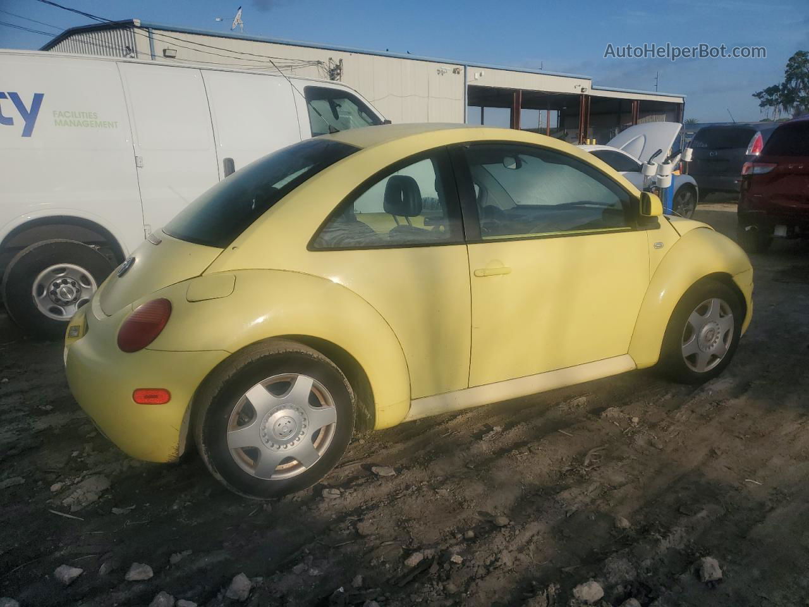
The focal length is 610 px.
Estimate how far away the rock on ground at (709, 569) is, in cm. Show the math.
Edges: (710, 556), (710, 582)
Real size ≈ 9.6 cm
Size in pixels = 582 - 556 = 26 px
Distance = focal length * real size / size in pixels = 610 * 9.6 / 26 = 225.2 cm
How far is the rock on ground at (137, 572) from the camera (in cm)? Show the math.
Edges: (125, 575), (153, 574)
Real size ≈ 10.6 cm
Size in pixels = sqrt((153 - 125)^2 + (575 - 574)^2) = 28 px
Distance = focal length * real size / size in pixels = 610 * 10.6 / 28 = 230.9 cm
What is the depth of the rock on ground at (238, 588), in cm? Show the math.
Edges: (245, 574), (230, 599)
Real size ≈ 10.3 cm
Size in pixels = sqrt((245 - 230)^2 + (599 - 574)^2) = 29 px
Distance = focal length * real size / size in pixels = 610 * 10.3 / 29 = 216.7 cm
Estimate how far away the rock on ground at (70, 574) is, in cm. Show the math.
Edges: (53, 572), (83, 572)
Real size ≈ 10.9 cm
Size in pixels = 83 - 53 = 30 px
Distance = focal length * real size / size in pixels = 610 * 10.9 / 30 = 221.6 cm
